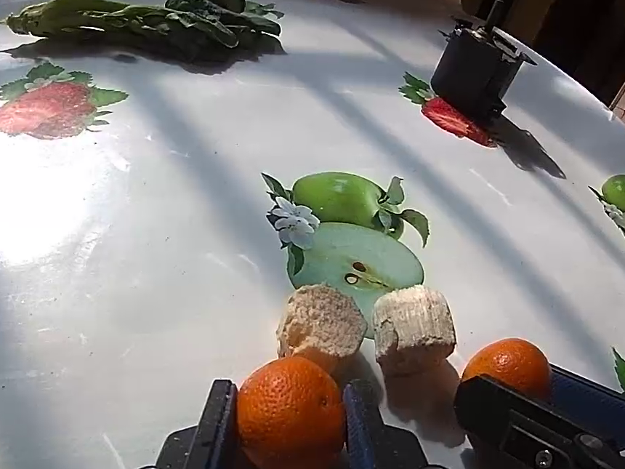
**Question:** From this photo, how wide is the beige rough-textured chunk at (411, 318)? (in cm) Format: JSON
**Answer:** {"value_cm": 2.6}

**Question:** Give me the range from the camera to the beige rough-textured chunk at (411, 318). (in cm) Format: JSON
**Answer:** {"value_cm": 13.5}

